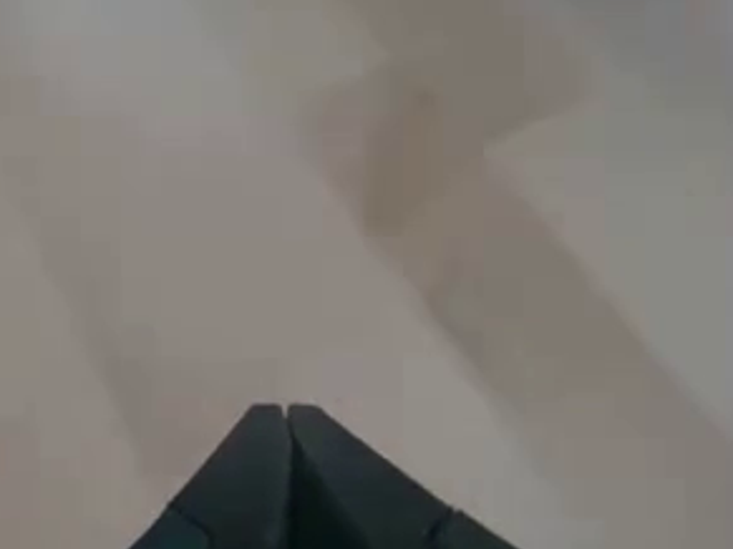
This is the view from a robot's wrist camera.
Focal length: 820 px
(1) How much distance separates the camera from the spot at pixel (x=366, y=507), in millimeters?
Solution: Estimated at 77 millimeters.
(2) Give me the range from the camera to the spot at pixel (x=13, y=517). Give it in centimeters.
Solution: About 20.7 centimeters.
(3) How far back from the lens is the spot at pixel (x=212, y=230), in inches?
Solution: 10.2 inches, roughly.
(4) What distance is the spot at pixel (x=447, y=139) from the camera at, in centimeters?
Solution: Approximately 28.0 centimeters.
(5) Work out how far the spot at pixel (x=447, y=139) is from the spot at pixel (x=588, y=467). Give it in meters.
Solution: Roughly 0.114 meters in a straight line.
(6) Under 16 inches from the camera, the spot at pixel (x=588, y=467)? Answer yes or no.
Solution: yes
